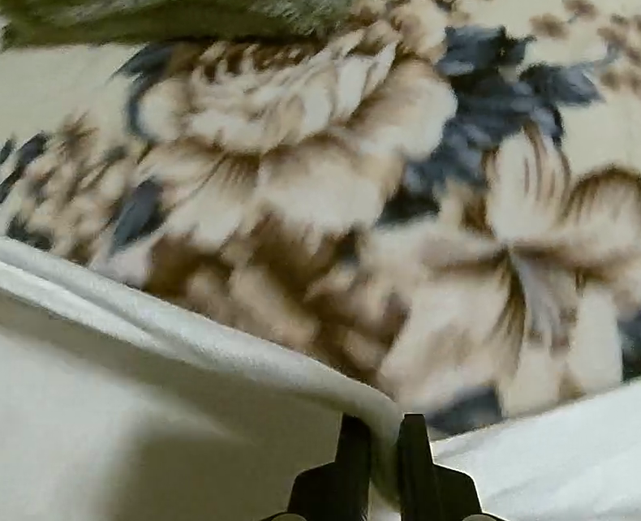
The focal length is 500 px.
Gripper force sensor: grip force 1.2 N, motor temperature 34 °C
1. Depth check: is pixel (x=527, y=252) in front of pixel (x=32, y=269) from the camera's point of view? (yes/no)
no
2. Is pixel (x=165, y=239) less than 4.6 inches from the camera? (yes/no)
no
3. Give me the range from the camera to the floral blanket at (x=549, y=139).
about 6.4 inches
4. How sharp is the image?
The image is rather soft and slightly blurry, with little fine detail.
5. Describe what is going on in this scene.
Two black gripper fingers are at a fold of plain white fabric in the foreground. Behind it lies a cream fabric printed with large brown and beige flowers and dark blue leaves. Part of a green, fuzzy-looking item shows at the top left.
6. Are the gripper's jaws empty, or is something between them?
White fabric is between them
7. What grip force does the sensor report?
1.2 N
